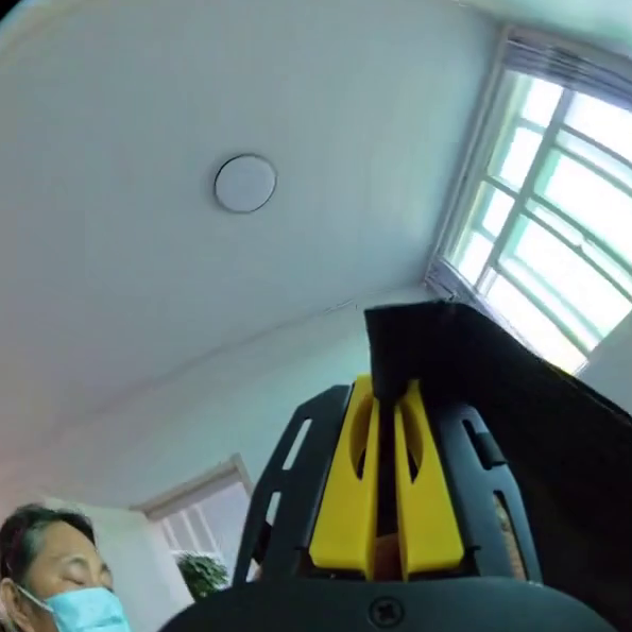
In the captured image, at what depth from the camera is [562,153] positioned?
1.749 m

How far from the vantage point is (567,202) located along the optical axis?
1.846 m

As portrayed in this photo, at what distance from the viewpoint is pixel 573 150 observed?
1.650 m

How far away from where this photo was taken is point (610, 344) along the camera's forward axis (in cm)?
160.7

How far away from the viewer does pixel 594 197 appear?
1.602 m

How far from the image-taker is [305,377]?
3015mm

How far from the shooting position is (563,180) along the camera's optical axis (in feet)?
5.983

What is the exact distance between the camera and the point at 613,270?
1.558 meters

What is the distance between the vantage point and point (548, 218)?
6.700 ft

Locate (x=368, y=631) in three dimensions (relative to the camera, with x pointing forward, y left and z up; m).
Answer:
(0.030, -0.005, -0.051)
